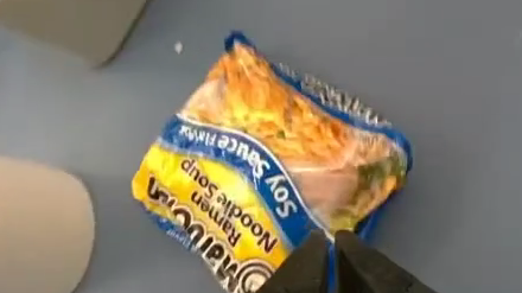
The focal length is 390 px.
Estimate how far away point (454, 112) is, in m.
0.19
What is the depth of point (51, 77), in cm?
29.5
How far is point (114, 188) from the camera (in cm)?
25.3
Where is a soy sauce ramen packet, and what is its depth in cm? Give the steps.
Location: (277, 159)
Opposite edges: (205, 262), (332, 86)
Apparent size = √((332 - 205)² + (262 - 86)²) = 217 px
Actual size ≈ 10.2 cm
Depth = focal length · actual size / apparent size = 390 · 10.2 / 217 = 18.3 cm
